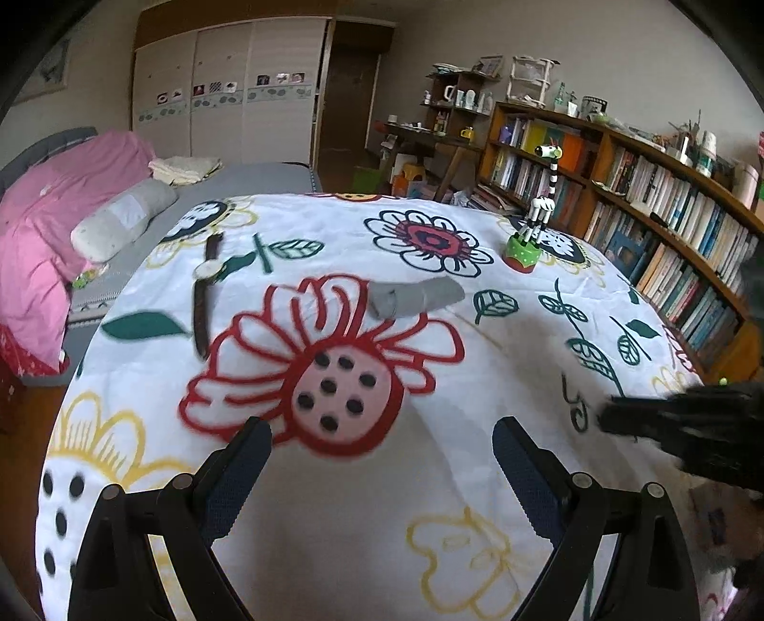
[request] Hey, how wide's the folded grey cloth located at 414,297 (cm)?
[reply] My estimate is 3cm.
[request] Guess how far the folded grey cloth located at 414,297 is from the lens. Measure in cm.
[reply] Its depth is about 23cm.
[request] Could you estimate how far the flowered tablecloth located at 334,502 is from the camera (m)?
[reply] Looks like 0.13m.
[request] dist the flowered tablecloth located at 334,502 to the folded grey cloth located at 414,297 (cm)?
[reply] Somewhere around 16cm.
